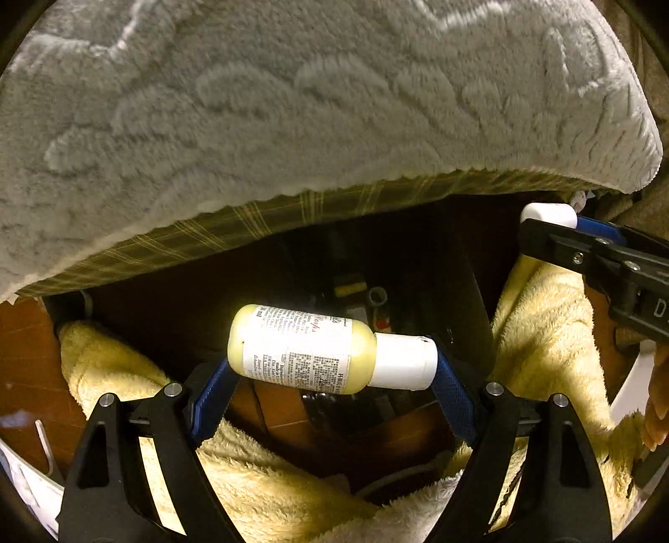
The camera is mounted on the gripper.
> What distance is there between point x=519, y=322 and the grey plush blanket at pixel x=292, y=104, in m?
It comes to 0.394 metres.
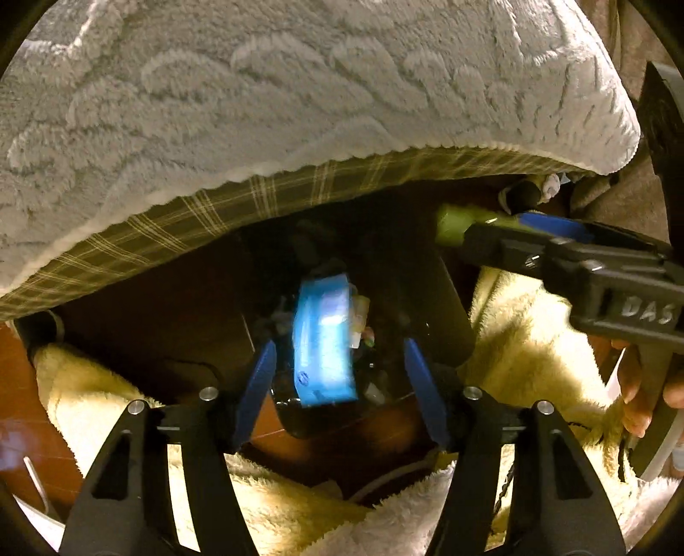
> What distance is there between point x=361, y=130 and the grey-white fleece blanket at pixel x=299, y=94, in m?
It comes to 0.040 metres.
